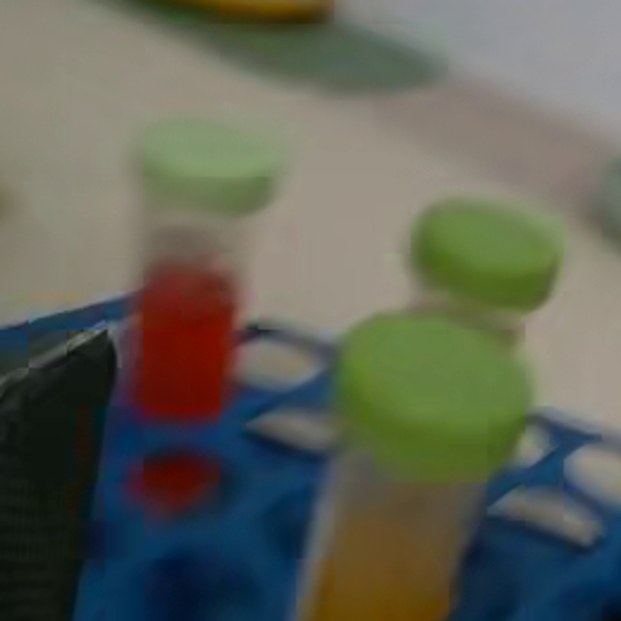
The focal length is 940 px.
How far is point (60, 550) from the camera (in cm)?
8.3
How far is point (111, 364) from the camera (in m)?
0.097
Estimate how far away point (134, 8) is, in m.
0.793
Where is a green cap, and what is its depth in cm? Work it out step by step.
Position in the image: (433, 397)
Opposite edges: (338, 365), (521, 433)
Apparent size = √((521 − 338)² + (433 − 365)²) = 195 px
Real size ≈ 3.3 cm
Distance = focal length × real size ÷ apparent size = 940 × 3.3 ÷ 195 = 15.9 cm
